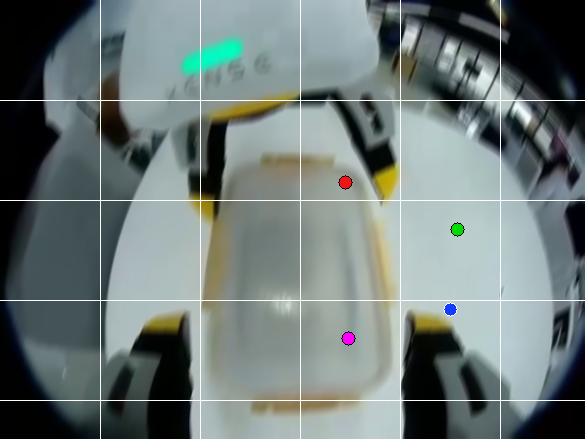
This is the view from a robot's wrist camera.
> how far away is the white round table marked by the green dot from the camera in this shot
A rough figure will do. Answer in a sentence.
The white round table marked by the green dot has a depth from the camera of 22 cm.
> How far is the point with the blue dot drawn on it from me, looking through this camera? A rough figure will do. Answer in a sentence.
The camera is separated from the point with the blue dot drawn on it by 17 cm.
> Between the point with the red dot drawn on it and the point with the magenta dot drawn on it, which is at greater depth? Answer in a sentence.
From the camera's viewpoint, the farther of the point with the red dot drawn on it and the point with the magenta dot drawn on it is the point with the red dot drawn on it.
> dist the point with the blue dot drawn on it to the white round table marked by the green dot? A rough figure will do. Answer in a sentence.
The point with the blue dot drawn on it and the white round table marked by the green dot sit about 13 cm from each other.
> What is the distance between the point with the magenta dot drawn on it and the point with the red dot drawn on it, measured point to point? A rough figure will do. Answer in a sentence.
distance from the point with the magenta dot drawn on it to the point with the red dot drawn on it is roughly 18 cm
